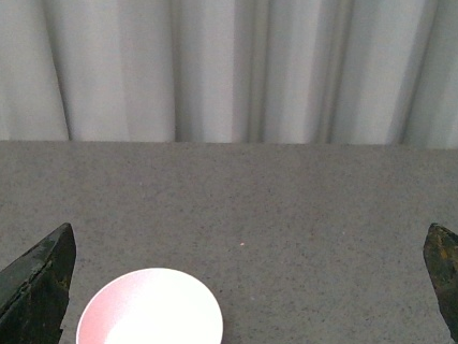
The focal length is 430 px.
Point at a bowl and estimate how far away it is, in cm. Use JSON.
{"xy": [149, 329], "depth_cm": 41.2}
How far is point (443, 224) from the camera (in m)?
0.54
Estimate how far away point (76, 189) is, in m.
0.59
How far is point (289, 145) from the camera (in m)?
0.70
